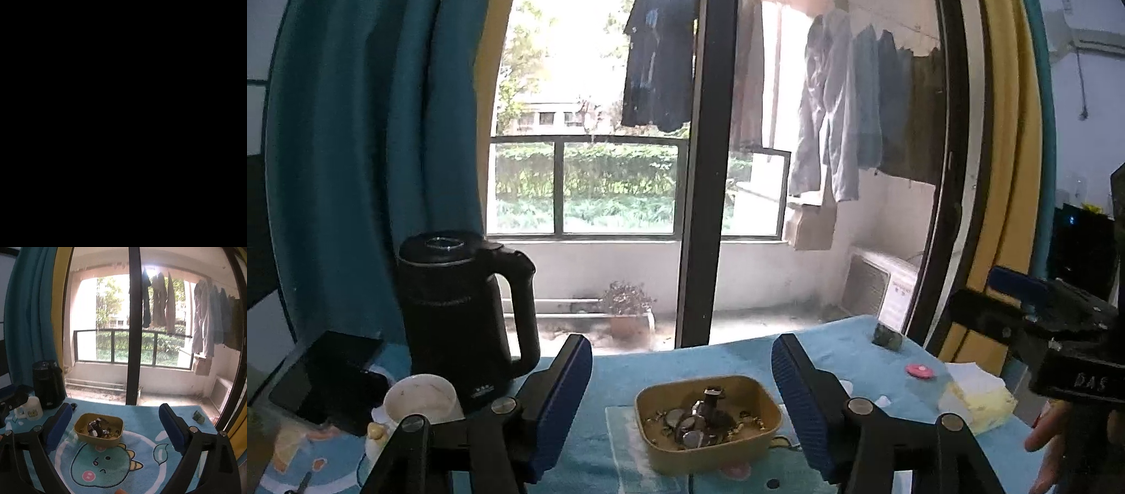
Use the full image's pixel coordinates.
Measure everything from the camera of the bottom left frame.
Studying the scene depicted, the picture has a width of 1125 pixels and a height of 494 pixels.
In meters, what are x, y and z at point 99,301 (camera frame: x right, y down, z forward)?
(-0.391, -1.213, 1.759)

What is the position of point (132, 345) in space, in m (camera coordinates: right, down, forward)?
(0.047, -0.122, 0.566)

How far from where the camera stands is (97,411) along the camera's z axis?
496 millimetres

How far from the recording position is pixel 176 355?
1.882 m

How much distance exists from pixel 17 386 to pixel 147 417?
859mm

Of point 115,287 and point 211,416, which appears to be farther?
point 115,287

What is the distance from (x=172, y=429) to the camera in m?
0.085

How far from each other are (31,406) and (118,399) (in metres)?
1.579

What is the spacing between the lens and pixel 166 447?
300 mm

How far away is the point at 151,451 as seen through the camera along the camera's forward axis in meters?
0.293

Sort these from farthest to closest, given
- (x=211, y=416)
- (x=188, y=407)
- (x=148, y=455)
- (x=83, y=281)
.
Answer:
(x=83, y=281) > (x=211, y=416) > (x=188, y=407) > (x=148, y=455)

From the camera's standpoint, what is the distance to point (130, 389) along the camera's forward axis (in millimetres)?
641

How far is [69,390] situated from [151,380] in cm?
149.8

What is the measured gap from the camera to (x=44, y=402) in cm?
43.3

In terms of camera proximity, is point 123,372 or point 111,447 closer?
point 111,447

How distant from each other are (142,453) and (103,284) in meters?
2.271

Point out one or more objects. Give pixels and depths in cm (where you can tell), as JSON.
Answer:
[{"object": "black kettle", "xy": [48, 383], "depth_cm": 43.0}, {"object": "yellow tray", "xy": [81, 433]}, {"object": "white mug", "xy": [31, 411], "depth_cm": 34.5}]

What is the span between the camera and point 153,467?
0.236 metres
